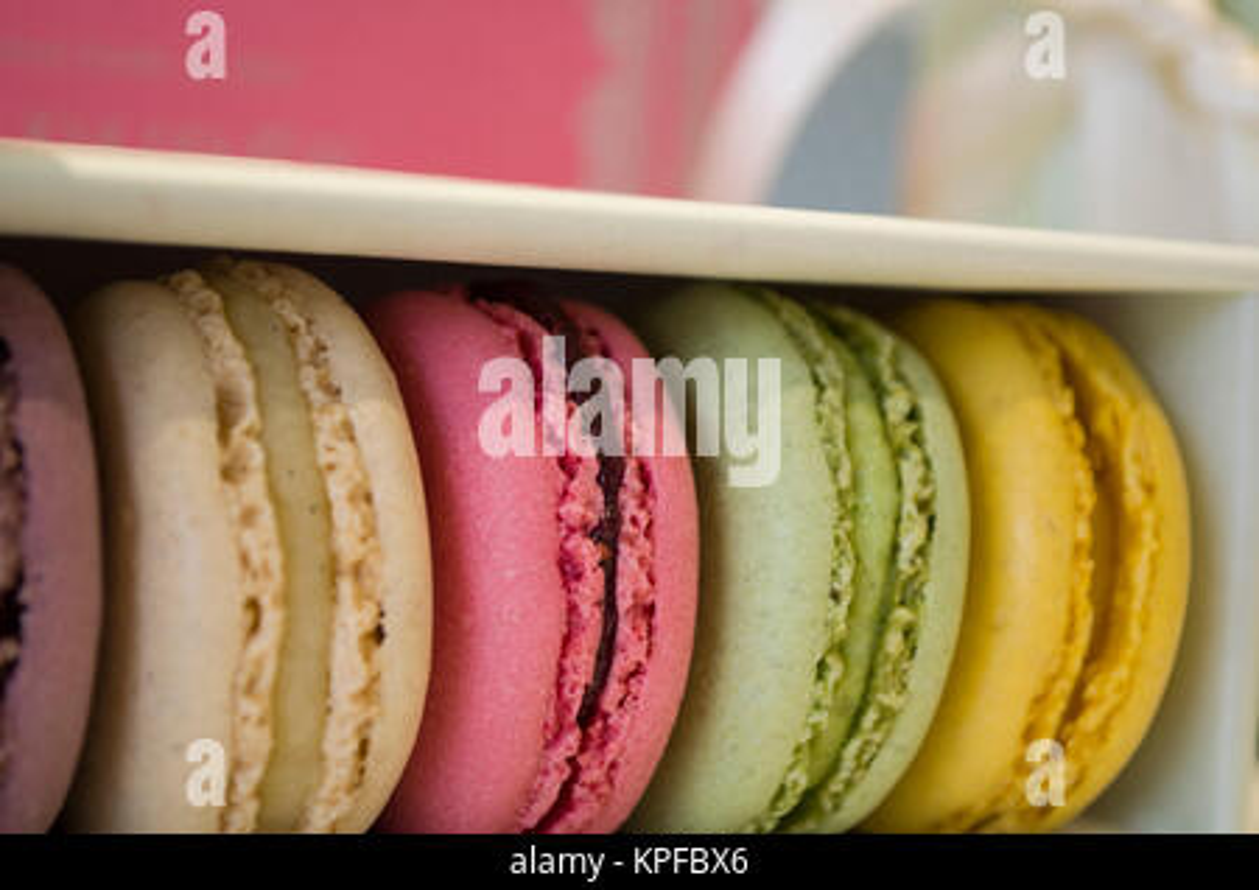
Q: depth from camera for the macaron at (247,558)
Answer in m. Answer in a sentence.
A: The macaron at (247,558) sits 0.147 m from the camera.
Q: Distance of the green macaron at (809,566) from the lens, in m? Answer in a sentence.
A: The depth of the green macaron at (809,566) is 0.166 m.
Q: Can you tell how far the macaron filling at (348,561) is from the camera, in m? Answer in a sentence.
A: Measured from the camera, the macaron filling at (348,561) is 0.151 m away.
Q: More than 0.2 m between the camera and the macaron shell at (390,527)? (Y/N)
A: N
